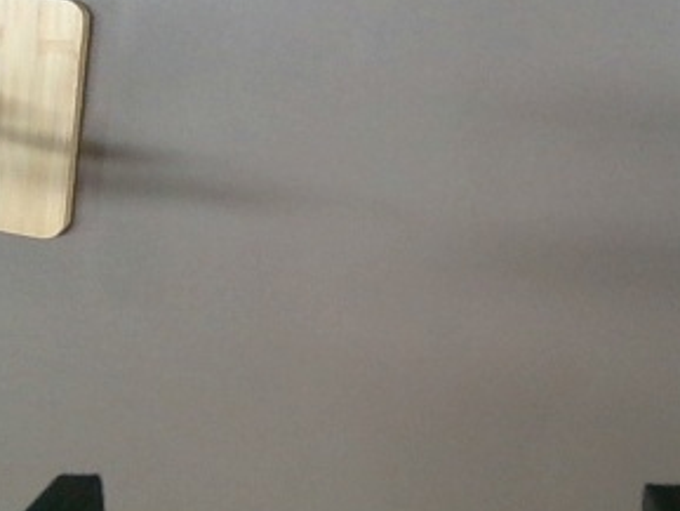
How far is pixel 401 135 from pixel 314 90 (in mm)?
64

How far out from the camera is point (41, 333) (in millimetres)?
662

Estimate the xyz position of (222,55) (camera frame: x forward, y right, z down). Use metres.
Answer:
(0.597, -0.075, -0.131)

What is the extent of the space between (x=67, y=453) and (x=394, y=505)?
0.238 meters

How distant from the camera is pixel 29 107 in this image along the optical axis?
612mm

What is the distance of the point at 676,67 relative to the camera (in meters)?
0.571

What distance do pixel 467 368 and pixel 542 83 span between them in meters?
0.204

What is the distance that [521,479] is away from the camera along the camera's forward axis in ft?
2.167

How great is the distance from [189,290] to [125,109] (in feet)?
0.426

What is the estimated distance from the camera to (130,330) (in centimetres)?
65.5

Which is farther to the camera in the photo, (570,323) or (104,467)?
(104,467)

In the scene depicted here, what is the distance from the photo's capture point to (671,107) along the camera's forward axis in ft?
1.897

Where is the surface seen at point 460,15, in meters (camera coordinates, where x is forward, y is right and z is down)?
(0.575, 0.078, -0.155)

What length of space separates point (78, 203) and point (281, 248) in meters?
0.139

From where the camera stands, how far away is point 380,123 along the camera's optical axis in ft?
1.967

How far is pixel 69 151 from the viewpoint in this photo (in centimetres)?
61.9

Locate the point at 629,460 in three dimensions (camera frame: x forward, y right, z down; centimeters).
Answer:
(64.9, 20.9, 14.7)

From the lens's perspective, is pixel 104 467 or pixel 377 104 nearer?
pixel 377 104

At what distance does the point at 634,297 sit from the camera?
616 millimetres

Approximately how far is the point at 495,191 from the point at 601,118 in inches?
3.35

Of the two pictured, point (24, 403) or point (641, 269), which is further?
point (24, 403)
